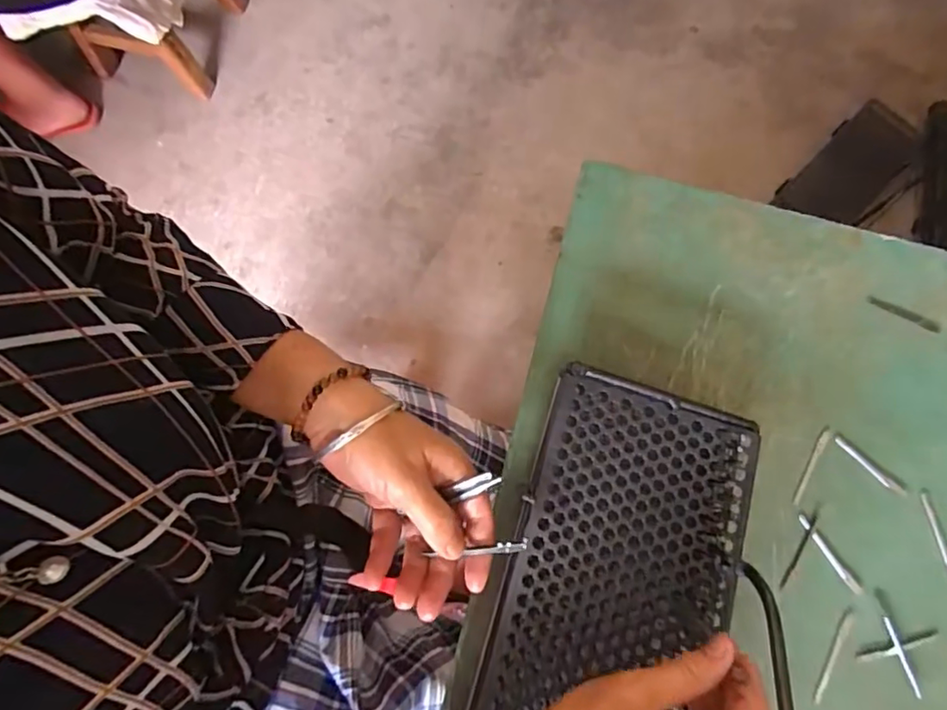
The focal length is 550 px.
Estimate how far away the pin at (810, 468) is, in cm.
45.0
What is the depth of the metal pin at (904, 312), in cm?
49.4
